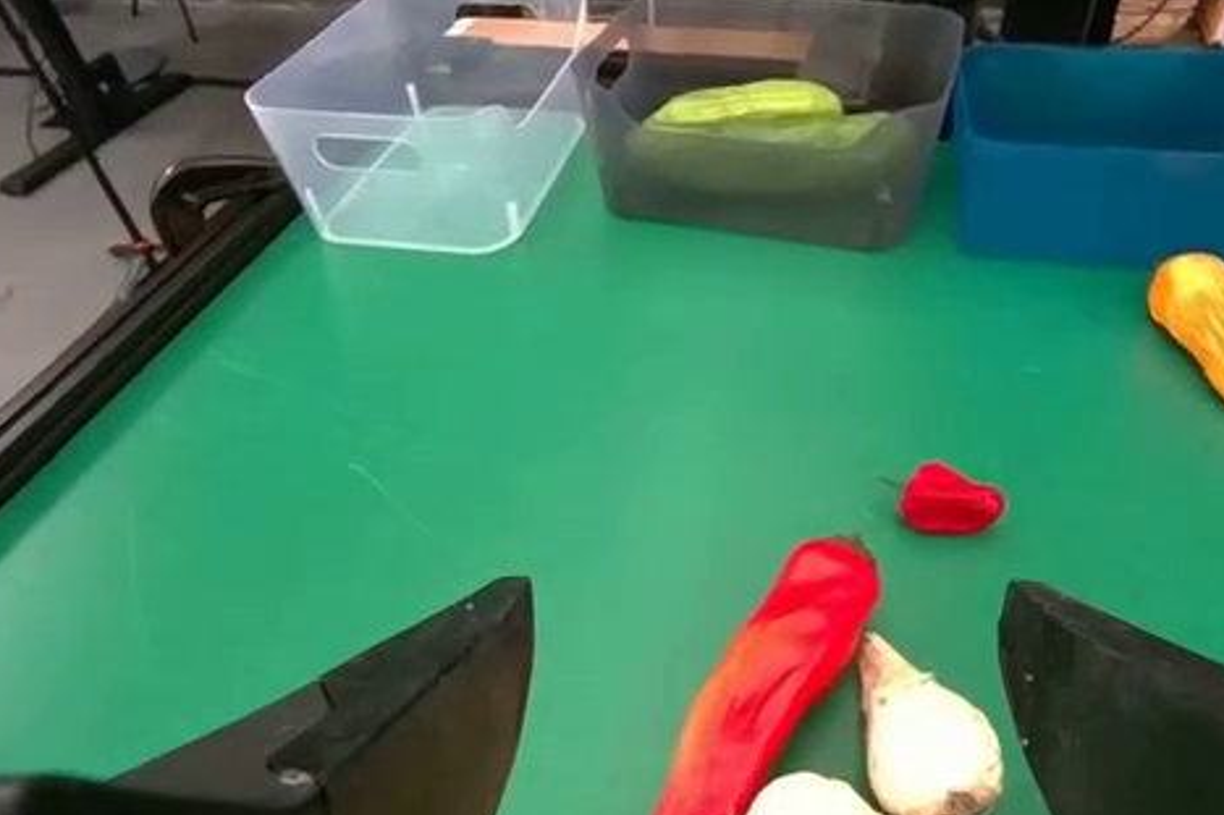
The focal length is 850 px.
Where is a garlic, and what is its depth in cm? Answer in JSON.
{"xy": [931, 740], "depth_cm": 23.5}
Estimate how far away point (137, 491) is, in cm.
35.6
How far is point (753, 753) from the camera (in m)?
0.240
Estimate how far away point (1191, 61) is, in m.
0.465
